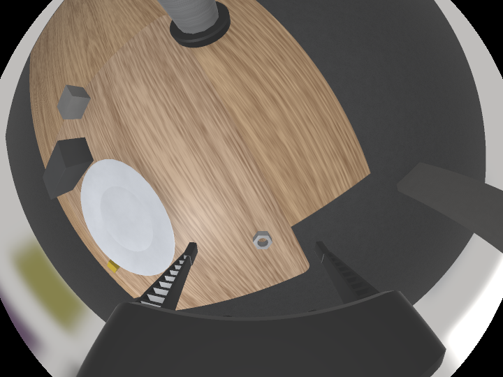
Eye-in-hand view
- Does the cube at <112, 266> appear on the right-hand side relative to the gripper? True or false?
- false
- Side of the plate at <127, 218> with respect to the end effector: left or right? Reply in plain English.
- Relative to my fingers, the plate at <127, 218> is on my left.
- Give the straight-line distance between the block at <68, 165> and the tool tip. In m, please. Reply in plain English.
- From the end effector fingertips to the block at <68, 165> it is 0.316 metres.
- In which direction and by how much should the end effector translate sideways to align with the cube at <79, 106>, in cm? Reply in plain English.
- The side offset from the fingertips to the cube at <79, 106> works out to 32.0 centimetres left.
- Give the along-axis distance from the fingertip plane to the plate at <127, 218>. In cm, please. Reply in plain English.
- Along the gripper's pointing direction, the plate at <127, 218> lies ahead of the fingertips by 11.3 centimetres.
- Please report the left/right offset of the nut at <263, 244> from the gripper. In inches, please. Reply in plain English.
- The horizontal offset in the image from the tool tip to the nut at <263, 244> is 0.6 inches right.
